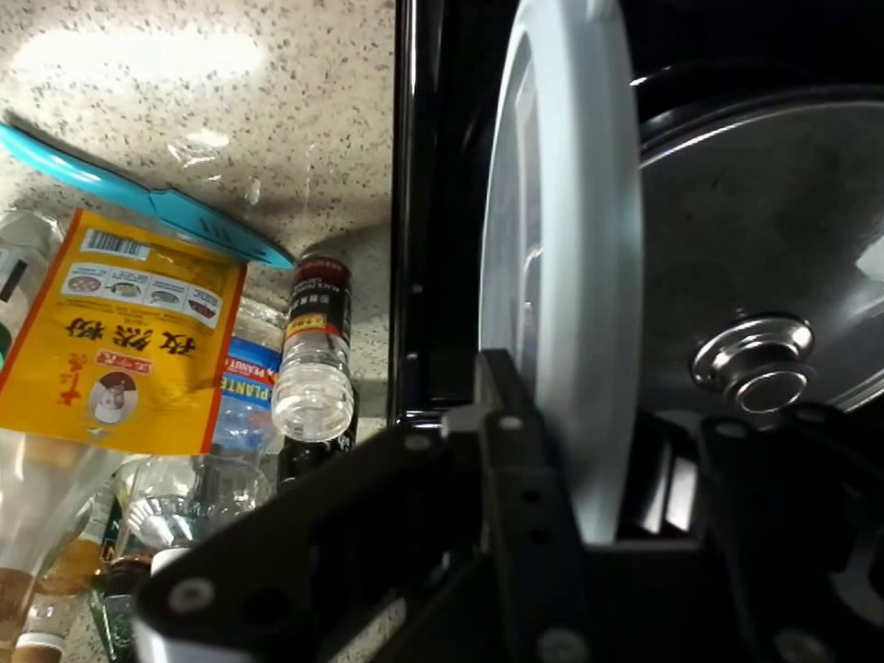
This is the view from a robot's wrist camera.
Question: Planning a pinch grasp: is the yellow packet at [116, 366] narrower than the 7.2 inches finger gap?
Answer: yep

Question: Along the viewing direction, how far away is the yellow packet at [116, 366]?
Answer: approx. 39.5 centimeters

